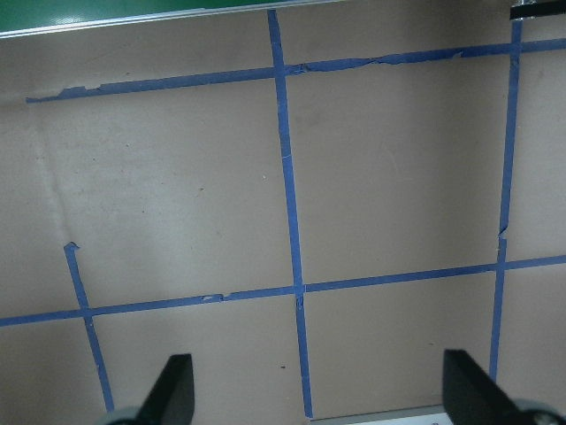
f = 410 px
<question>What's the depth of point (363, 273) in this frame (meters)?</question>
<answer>0.479 m or so.</answer>
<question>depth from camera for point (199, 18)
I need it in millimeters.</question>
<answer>Approximately 389 mm.</answer>
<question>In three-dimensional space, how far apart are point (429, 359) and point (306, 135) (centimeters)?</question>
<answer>Roughly 32.5 cm.</answer>
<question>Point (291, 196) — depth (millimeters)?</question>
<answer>Maybe 446 mm.</answer>
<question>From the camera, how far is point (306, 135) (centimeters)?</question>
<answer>42.8 cm from the camera.</answer>
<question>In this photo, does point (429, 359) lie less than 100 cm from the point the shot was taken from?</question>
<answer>Yes.</answer>
